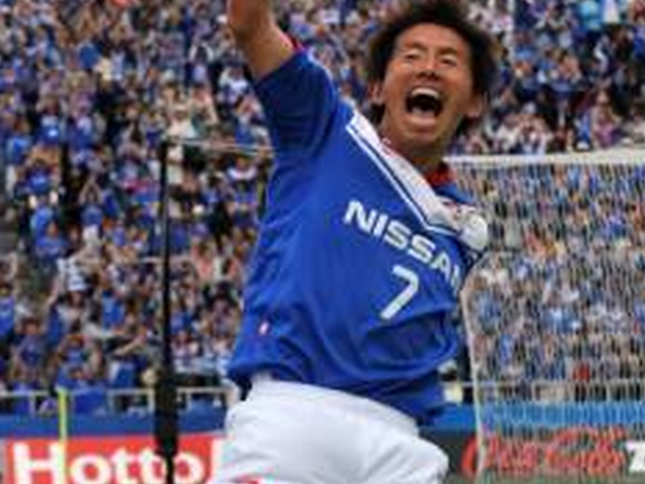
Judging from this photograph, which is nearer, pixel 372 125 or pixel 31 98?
pixel 372 125

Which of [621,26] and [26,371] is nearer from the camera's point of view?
[26,371]

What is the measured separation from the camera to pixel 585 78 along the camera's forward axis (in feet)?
164

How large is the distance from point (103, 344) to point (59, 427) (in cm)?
363

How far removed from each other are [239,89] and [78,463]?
12019 mm

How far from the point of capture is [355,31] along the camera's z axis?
163 feet

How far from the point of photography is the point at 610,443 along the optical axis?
2187 centimetres

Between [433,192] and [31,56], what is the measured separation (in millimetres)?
41475

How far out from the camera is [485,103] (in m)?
6.96

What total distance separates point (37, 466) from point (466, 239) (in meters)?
30.5

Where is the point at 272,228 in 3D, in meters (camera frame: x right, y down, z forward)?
(-0.12, -0.03, 6.64)

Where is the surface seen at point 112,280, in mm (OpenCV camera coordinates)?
(-3293, 606, 41726)

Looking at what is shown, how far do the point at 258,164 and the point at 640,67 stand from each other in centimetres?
965

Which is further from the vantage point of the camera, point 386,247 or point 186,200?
point 186,200

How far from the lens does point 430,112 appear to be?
21.9 ft

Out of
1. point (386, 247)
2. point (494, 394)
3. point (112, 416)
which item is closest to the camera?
point (386, 247)

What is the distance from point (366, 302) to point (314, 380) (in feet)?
0.76

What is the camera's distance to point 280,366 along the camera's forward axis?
6469mm

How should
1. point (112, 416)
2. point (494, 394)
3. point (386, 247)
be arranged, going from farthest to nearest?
point (112, 416) → point (494, 394) → point (386, 247)

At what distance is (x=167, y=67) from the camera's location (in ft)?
156

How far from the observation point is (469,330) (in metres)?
23.0

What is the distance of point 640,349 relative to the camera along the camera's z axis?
21.9 metres

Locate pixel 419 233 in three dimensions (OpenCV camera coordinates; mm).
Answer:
(240, -20, 6614)
